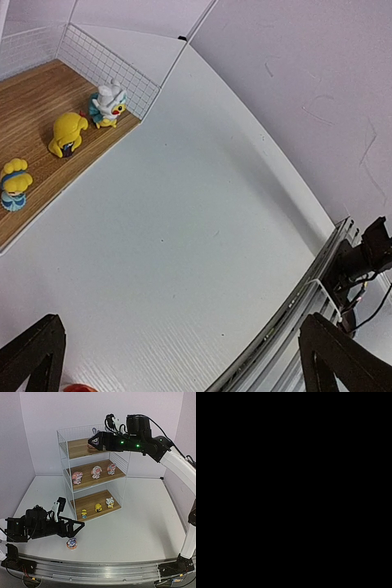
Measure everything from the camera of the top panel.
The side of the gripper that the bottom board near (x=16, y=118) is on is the left.
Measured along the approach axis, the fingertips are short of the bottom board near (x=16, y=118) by 0.249 metres.
